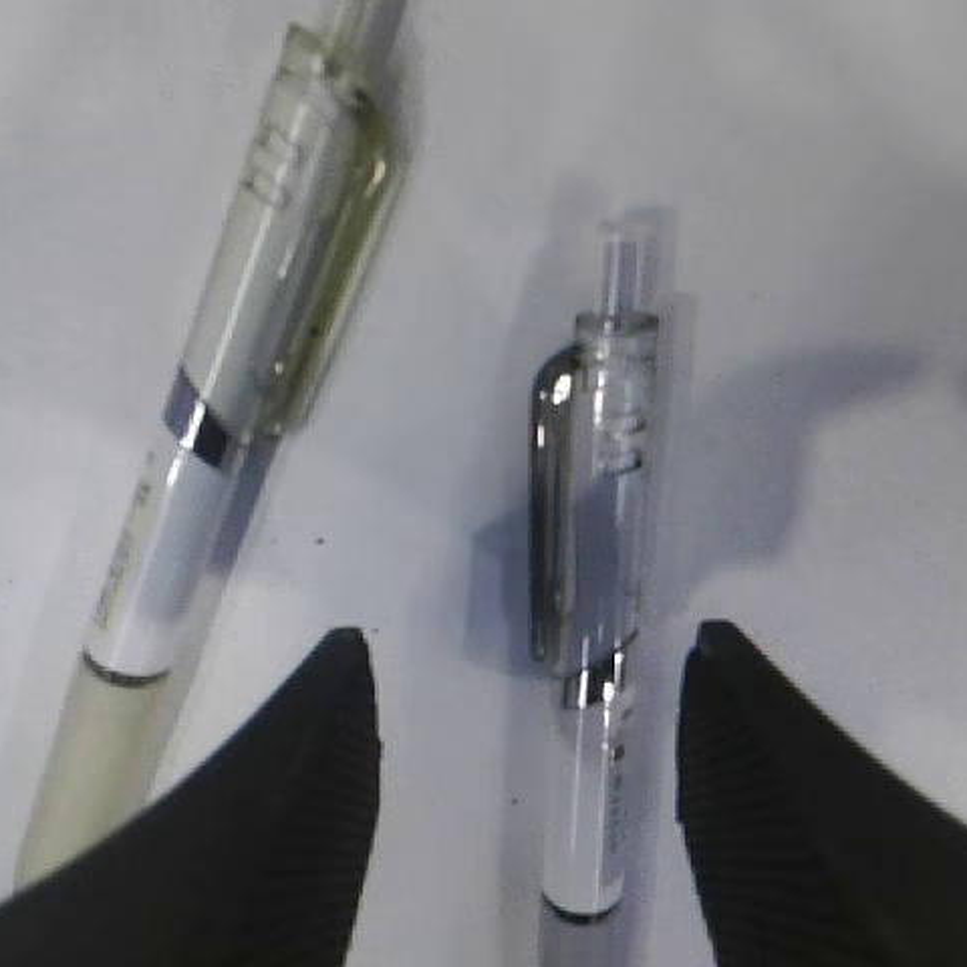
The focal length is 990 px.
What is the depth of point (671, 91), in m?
0.12
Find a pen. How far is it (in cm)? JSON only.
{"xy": [593, 391], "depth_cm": 12.4}
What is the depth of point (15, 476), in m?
0.14
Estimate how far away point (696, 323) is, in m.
0.13
